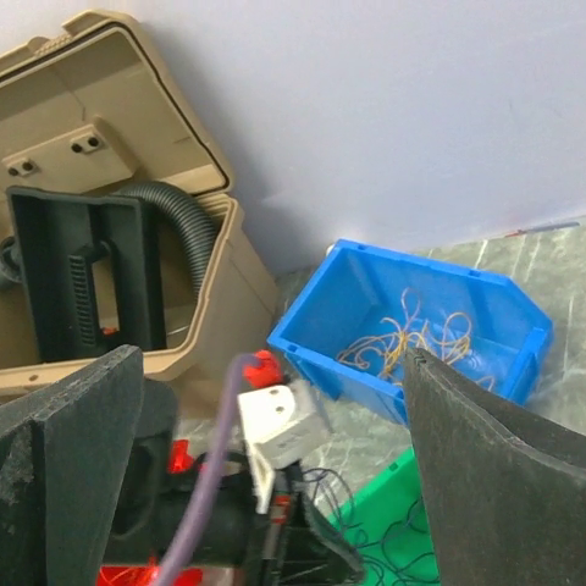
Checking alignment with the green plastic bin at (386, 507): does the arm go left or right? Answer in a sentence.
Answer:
In this image, the green plastic bin at (386, 507) sits on the gripper's right.
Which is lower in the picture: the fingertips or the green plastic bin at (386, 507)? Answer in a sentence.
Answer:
The green plastic bin at (386, 507) is lower in the picture.
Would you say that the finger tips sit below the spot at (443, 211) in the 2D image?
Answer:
Yes.
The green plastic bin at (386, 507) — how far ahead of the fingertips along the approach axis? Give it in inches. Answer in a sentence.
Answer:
For the fingertips to be even with the green plastic bin at (386, 507), the arm must advance 3.0 inches.
